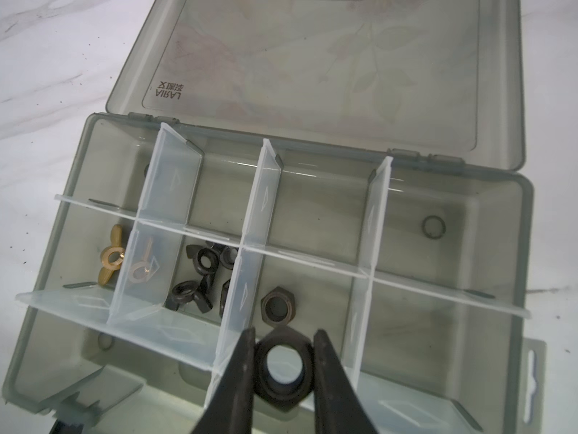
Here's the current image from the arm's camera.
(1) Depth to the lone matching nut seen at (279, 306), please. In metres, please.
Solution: 0.181m, roughly.
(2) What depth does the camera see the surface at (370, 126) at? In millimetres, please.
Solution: Maybe 190mm.
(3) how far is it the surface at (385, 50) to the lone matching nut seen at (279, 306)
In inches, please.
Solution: Somewhere around 8.3in.
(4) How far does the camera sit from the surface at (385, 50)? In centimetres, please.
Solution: I'd estimate 19.7cm.
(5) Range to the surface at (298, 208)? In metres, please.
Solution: It's 0.194m away.
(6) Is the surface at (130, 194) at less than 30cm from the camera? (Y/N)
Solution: Y.
